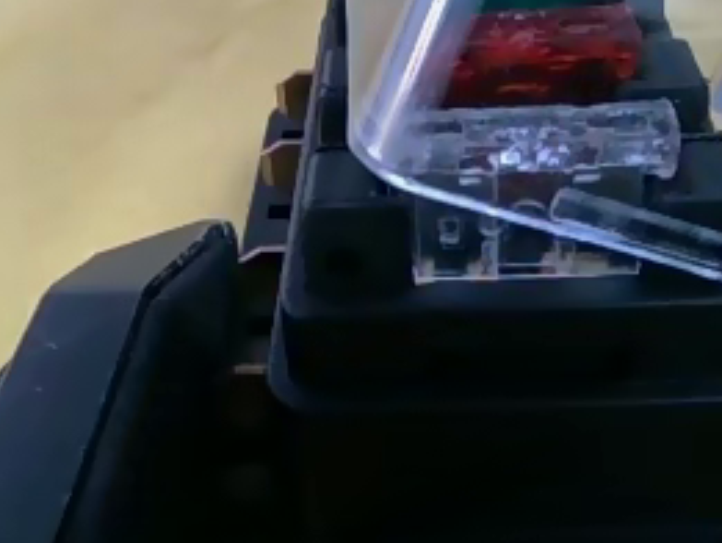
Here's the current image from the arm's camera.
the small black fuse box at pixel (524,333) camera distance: 2.9 inches
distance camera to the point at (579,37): 3.3 inches
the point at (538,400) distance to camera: 3.0 inches
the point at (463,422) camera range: 3.0 inches
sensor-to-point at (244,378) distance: 3.3 inches
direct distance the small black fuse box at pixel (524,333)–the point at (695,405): 0.5 inches
